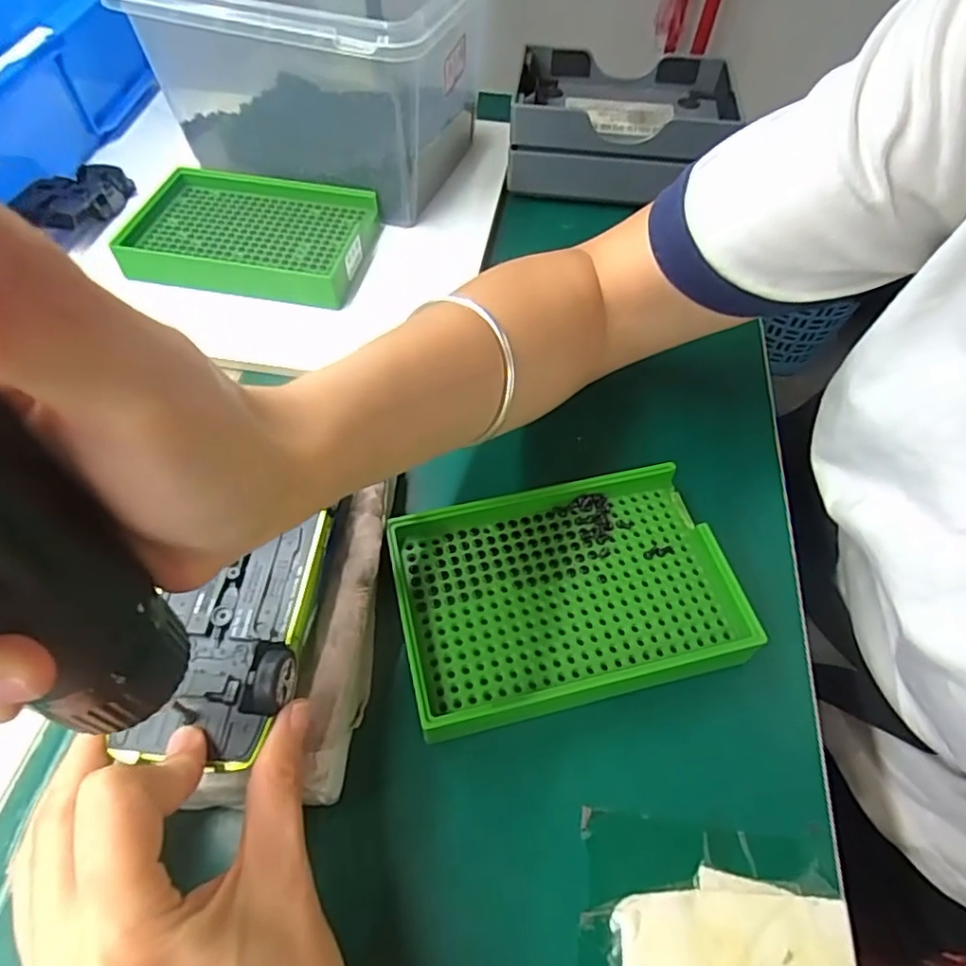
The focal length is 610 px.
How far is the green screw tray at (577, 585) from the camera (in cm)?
26.2
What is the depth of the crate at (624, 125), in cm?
44.9
